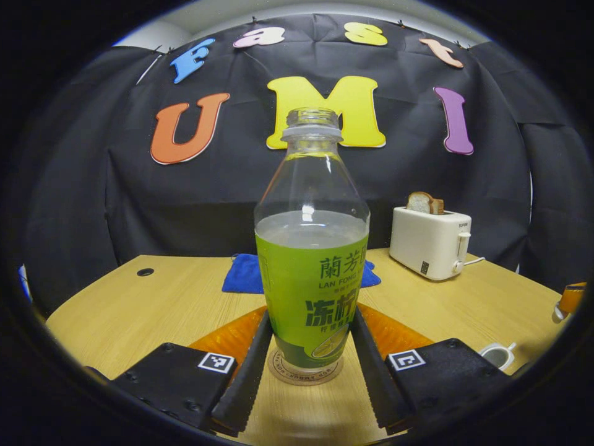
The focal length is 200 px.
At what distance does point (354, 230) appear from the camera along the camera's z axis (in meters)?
0.085

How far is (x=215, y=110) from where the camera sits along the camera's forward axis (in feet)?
1.608

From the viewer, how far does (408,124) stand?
0.440m

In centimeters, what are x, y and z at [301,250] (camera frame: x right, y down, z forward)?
(0.2, 1.3, 8.1)

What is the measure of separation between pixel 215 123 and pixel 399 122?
53.8 cm

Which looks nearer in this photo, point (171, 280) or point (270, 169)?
point (171, 280)

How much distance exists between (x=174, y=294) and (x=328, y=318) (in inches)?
13.95

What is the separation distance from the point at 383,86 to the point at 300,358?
2.358 ft

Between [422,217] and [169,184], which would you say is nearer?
[422,217]

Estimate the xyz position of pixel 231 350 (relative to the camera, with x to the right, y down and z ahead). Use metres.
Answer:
(-0.036, 0.074, 0.078)

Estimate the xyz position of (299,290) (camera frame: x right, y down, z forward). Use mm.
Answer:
(1, 36, 87)

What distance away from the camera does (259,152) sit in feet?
1.593

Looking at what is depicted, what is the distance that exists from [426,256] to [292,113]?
0.385 metres

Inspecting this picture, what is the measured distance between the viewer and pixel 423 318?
0.719 feet

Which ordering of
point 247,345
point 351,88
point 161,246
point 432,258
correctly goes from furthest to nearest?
1. point 161,246
2. point 351,88
3. point 432,258
4. point 247,345

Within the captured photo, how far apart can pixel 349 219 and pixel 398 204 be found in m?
0.474

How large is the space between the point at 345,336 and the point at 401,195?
1.559ft

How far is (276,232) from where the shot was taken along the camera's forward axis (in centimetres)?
8.5

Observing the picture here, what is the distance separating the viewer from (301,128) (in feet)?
0.281

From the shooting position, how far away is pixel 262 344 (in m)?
0.092

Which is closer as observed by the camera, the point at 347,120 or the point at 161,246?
the point at 347,120

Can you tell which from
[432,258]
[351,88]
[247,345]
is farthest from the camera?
[351,88]

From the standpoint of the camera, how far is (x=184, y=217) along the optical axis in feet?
1.680
